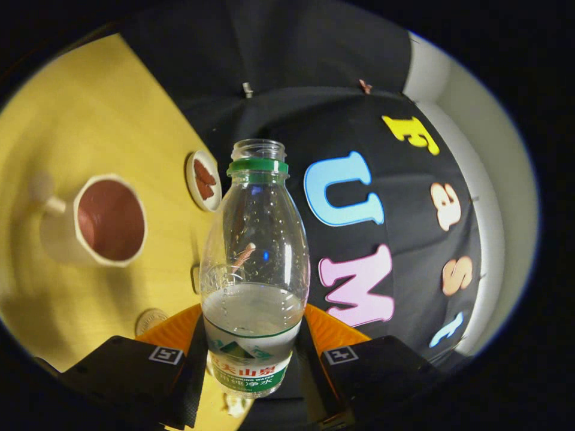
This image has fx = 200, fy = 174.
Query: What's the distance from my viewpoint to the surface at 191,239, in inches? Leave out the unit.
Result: 16.4
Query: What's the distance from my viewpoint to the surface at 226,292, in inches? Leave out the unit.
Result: 3.4
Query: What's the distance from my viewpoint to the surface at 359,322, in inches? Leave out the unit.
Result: 23.6
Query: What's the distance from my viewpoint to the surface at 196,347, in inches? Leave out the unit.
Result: 2.7
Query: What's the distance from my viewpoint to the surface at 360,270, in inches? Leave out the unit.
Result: 26.0
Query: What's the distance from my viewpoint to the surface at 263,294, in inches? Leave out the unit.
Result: 3.4
